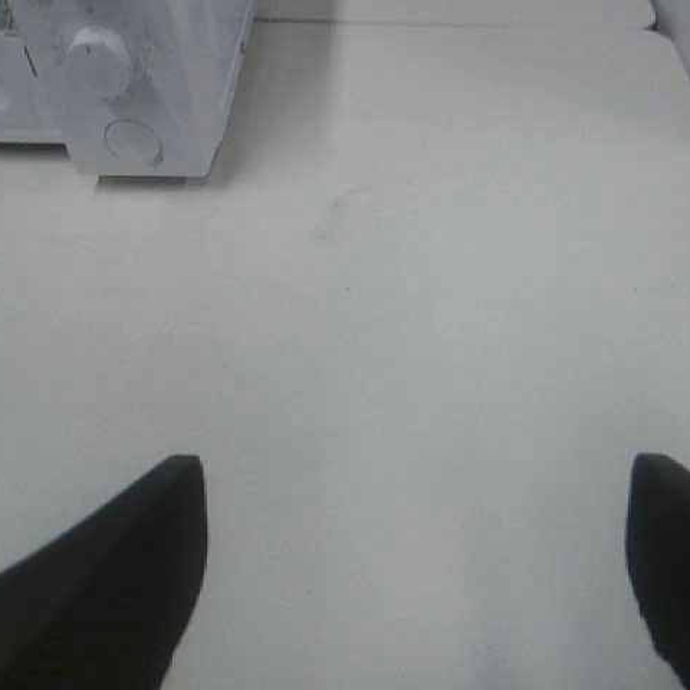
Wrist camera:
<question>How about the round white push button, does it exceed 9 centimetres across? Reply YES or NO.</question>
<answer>NO</answer>
